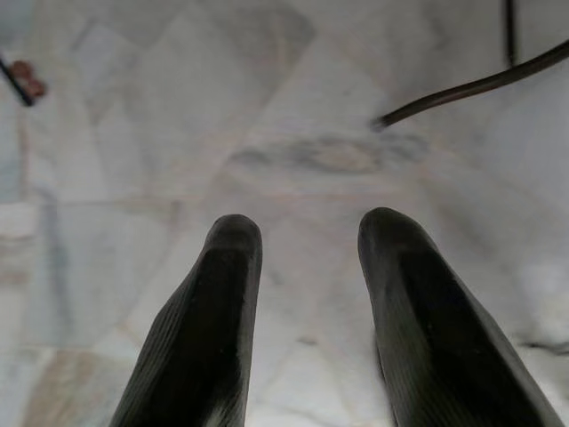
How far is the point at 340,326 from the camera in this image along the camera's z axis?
652mm

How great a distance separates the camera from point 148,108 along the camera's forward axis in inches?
33.21

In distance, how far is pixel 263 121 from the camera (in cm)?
79.9

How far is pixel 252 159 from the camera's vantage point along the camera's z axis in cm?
78.4

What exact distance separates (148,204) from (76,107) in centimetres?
32.0

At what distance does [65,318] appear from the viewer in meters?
0.807

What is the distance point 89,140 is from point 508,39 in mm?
880

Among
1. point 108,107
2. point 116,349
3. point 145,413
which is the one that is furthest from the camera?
point 108,107

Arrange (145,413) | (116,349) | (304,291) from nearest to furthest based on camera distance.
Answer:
(145,413)
(304,291)
(116,349)

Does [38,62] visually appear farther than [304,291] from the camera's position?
Yes

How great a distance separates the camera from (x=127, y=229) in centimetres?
80.8

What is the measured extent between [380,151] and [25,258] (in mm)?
843

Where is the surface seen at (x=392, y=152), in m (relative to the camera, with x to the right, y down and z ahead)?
(0.211, -0.119, 0.719)

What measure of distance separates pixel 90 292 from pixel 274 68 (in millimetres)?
651

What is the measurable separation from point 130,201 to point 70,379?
403 mm

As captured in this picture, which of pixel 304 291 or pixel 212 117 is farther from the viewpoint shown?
pixel 212 117

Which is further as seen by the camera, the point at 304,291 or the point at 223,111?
the point at 223,111

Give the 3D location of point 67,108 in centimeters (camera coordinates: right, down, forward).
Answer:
(-53.7, -25.4, 88.2)

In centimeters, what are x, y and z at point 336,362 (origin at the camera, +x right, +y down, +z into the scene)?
(8.9, 26.7, 64.4)

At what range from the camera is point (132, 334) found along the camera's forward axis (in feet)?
2.516

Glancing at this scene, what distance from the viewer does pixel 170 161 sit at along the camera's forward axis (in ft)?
2.675

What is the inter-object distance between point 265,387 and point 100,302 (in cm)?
41.5

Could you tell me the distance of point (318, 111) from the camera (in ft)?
2.570
